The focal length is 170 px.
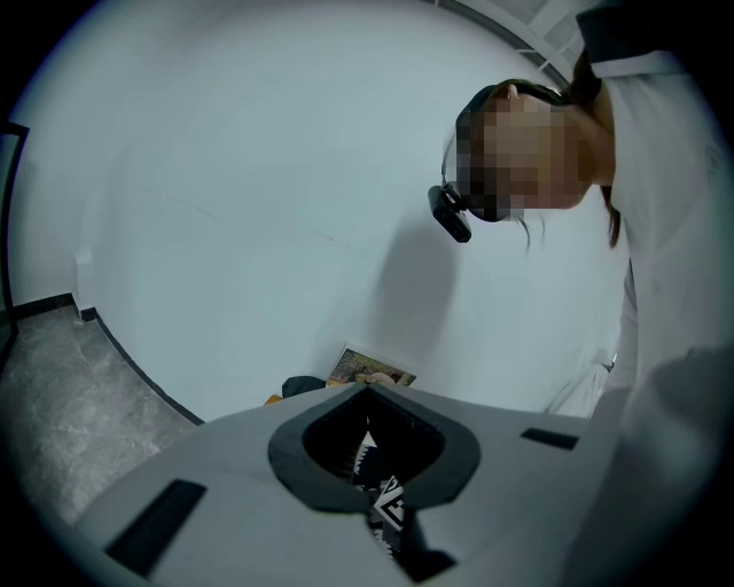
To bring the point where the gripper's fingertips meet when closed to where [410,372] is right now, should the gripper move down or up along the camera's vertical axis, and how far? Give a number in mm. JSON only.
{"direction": "down", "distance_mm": 163}

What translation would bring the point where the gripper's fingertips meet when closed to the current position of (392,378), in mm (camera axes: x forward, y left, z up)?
(337, -67, -176)

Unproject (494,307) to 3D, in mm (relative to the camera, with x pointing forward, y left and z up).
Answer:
(453, -392, -36)

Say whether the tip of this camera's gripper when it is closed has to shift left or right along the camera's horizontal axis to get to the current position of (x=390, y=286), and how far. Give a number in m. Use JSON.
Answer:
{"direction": "right", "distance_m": 0.052}

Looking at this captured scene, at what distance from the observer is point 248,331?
1.333 ft

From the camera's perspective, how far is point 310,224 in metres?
0.375

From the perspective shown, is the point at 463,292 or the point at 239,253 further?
the point at 463,292

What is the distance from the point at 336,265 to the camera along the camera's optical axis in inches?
15.63

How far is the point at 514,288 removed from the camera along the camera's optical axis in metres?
0.449

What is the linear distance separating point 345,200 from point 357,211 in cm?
3.9

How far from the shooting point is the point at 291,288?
39.7 centimetres

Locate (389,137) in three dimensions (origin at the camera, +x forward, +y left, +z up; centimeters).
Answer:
(34.8, -6.1, 40.7)

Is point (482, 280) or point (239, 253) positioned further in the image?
point (482, 280)

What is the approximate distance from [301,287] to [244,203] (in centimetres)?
25.8

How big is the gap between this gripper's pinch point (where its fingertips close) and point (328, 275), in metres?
0.321

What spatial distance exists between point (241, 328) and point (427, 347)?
511 millimetres

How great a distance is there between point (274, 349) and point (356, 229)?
37.1 centimetres

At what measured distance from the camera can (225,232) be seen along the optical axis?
353 millimetres

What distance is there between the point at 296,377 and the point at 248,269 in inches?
12.44

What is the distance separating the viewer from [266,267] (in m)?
0.383

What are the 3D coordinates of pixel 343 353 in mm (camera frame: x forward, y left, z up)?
(416, 55, -144)

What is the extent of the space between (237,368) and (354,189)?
1.926 ft

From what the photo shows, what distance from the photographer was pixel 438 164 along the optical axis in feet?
1.211

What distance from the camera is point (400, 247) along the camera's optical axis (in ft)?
1.320
